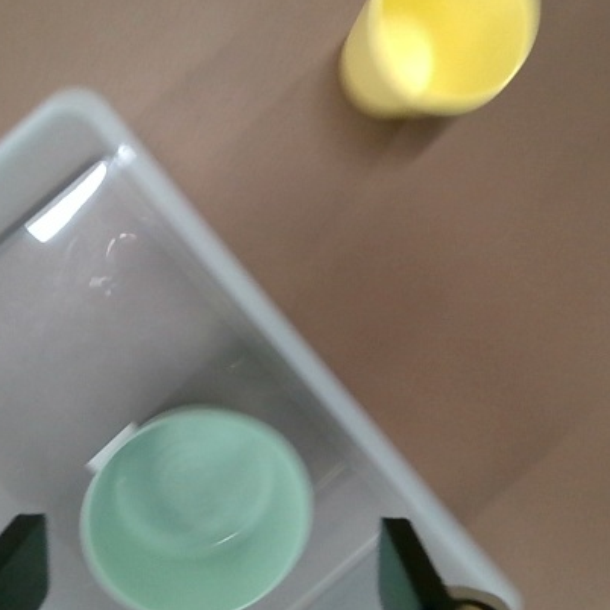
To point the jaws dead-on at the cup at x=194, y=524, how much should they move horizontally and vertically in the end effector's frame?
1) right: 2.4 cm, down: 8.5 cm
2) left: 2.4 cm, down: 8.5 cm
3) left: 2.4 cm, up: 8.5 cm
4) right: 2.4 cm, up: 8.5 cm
2
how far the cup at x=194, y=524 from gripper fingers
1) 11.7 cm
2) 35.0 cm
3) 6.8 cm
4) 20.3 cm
4
